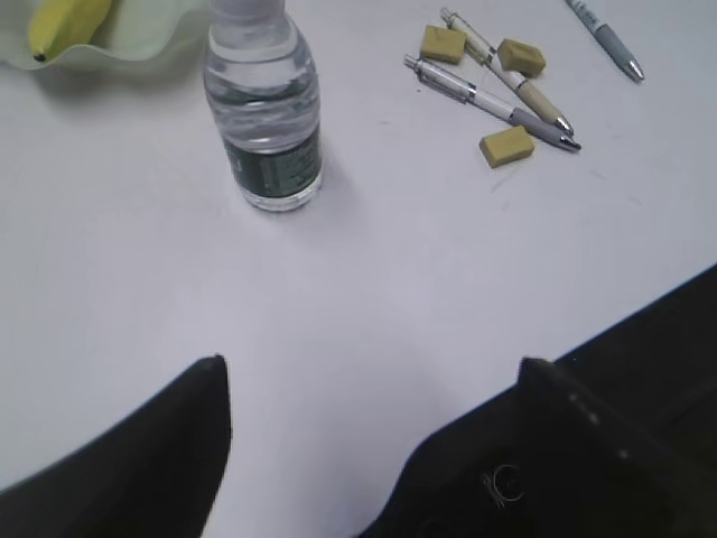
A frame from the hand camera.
Pushing the tan eraser at <506, 146> rightward: does that bring it nearer the image centre?
Answer:
No.
If the banana at <63, 22> and the tan eraser at <506, 146> were packed into a tray keeping their left-to-right order from the photo, which end would the banana at <63, 22> go in, left or right?
Answer:
Left.
Suppose the picture is mirrored top-to-bottom. Is the banana at <63, 22> then to the right or left of the grey pen at <431, 75>?
Answer:
Left.
If the box drawn around the grey pen at <431, 75> is expanded until it covers the bottle at <260, 70> too, which vertical edge of the box stays where it was, the left or right one?
Answer:
Right.
